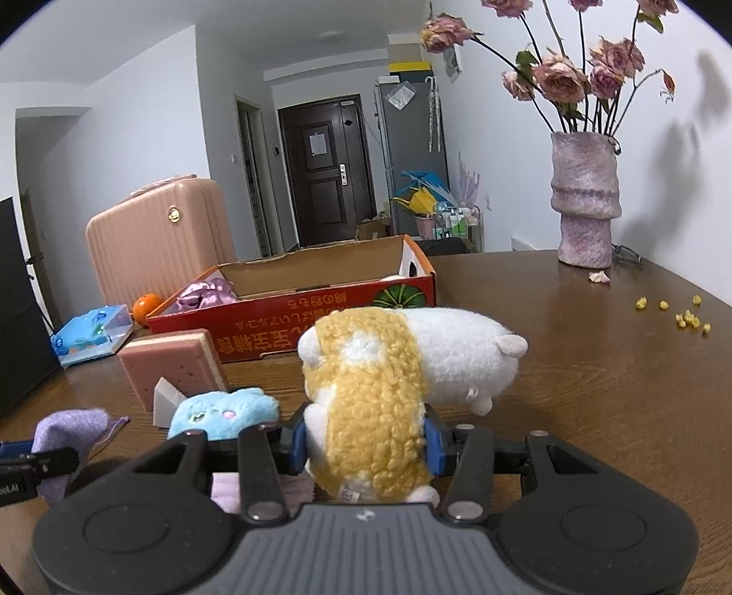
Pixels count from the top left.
Query: If you measured from the camera, would point (116, 365) or point (405, 134) be closer?
Result: Point (116, 365).
Query: Can you tell how far point (218, 128) is from the camera?
Result: Roughly 2.47 metres.
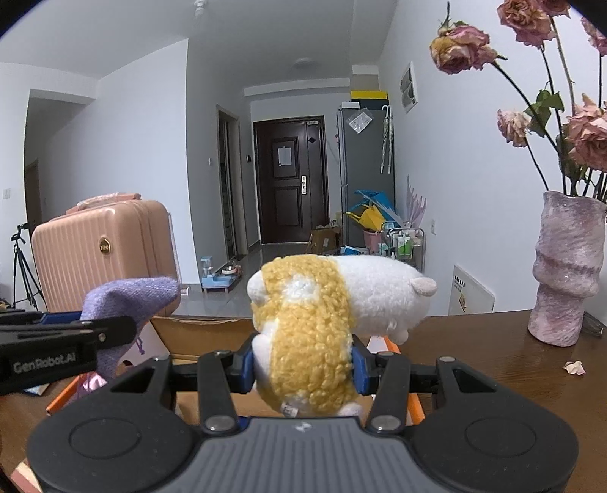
Query: If you measured from the camera, would point (215, 373) or point (73, 242) be closer?
Result: Point (215, 373).
Query: Can you tell how far point (311, 60) is from the camera?
Result: Roughly 2.89 metres.
